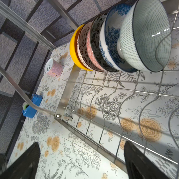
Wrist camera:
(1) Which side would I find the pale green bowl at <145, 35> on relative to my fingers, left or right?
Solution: right
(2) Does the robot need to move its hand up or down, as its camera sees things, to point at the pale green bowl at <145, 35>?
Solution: up
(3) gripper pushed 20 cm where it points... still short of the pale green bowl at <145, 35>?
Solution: No
